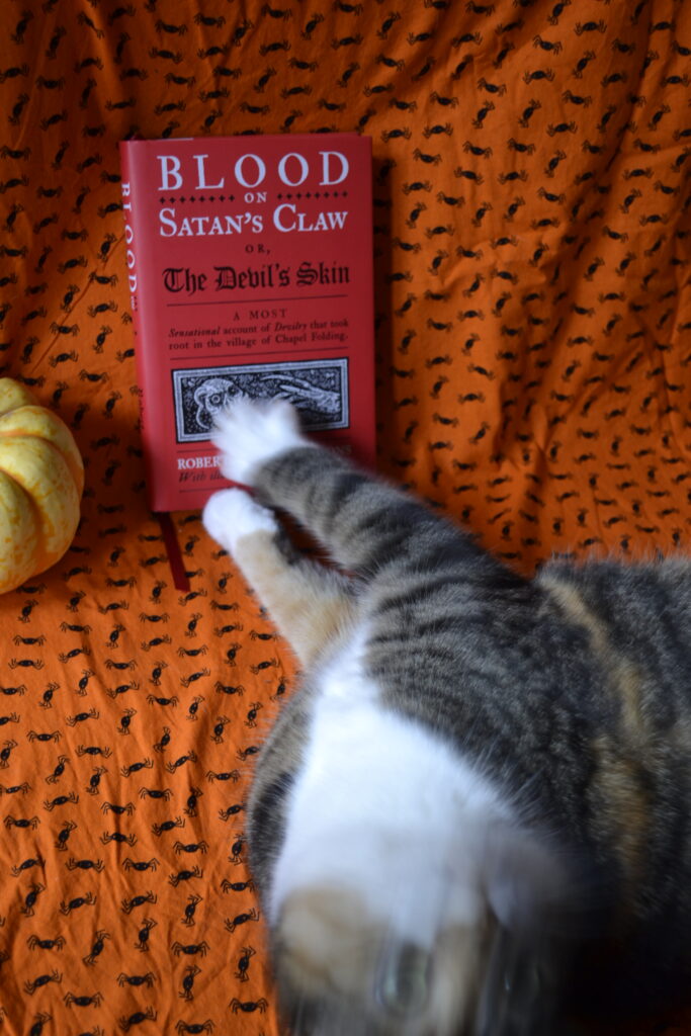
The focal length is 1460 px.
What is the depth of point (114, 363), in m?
0.796
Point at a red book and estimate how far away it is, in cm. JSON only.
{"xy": [248, 292], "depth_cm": 77.8}
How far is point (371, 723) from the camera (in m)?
0.622
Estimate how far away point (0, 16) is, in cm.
70.2
